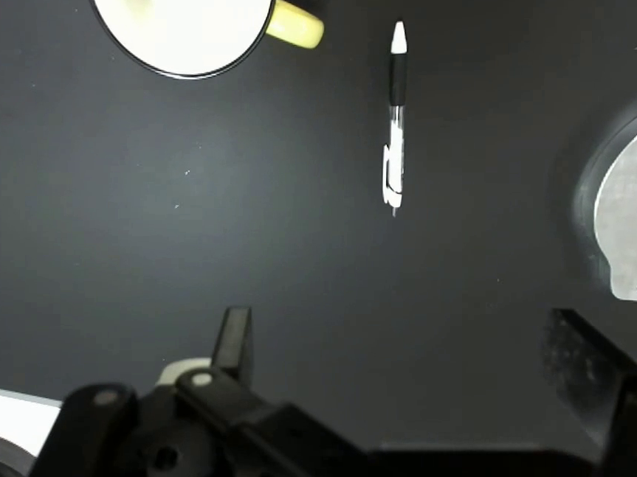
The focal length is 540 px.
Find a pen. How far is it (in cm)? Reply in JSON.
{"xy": [393, 151], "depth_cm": 39.7}
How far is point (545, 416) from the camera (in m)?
0.541
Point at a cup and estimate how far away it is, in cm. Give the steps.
Pixel: (190, 35)
Edges: (113, 37), (321, 37)
Apparent size = 321 - 113 = 208 px
Physical size: about 11.1 cm
Distance from the camera = focal length * physical size / apparent size = 540 * 11.1 / 208 = 28.8 cm
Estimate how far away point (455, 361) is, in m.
0.501
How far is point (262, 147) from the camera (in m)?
0.398
